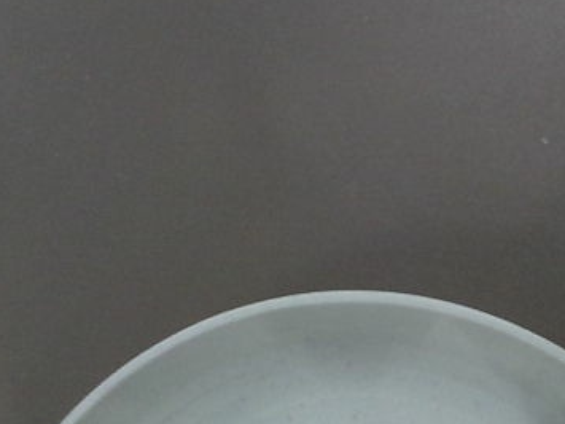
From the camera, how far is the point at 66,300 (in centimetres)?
22.6

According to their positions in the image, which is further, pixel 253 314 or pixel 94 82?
pixel 94 82

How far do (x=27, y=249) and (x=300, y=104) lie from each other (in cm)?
9.3

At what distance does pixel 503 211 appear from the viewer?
0.654ft

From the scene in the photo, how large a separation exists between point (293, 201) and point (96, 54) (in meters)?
0.08

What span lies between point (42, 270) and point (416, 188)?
0.11m

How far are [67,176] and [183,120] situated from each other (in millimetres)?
39

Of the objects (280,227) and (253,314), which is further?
(280,227)

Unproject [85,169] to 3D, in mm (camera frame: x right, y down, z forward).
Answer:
(-59, -13, 232)

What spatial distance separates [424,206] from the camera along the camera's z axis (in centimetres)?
20.5

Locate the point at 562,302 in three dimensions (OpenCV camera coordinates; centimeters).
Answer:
(7.6, 2.4, 19.2)

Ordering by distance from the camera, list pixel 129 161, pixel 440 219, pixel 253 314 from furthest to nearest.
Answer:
pixel 129 161 > pixel 440 219 > pixel 253 314

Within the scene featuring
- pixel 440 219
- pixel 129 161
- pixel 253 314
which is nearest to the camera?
pixel 253 314

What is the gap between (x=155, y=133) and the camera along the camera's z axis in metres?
0.23

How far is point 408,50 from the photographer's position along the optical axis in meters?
0.21

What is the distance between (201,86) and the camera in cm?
22.7

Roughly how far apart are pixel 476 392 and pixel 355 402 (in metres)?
0.03

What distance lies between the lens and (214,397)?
19.0 centimetres

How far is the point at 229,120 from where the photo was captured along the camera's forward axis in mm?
223

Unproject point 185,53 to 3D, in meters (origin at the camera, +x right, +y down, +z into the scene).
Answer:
(-0.029, -0.048, 0.230)

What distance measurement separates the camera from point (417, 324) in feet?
0.58
